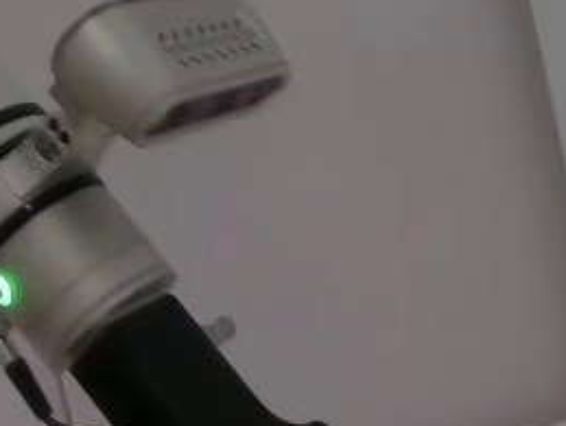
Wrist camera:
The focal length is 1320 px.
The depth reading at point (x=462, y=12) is 37 inches.
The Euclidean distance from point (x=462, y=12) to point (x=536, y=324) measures 9 inches.
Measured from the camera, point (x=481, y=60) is 38 inches away.
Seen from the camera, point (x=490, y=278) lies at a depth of 38 inches.
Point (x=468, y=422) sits 39 inches from the camera.
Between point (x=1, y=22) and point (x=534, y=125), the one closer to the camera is point (x=1, y=22).
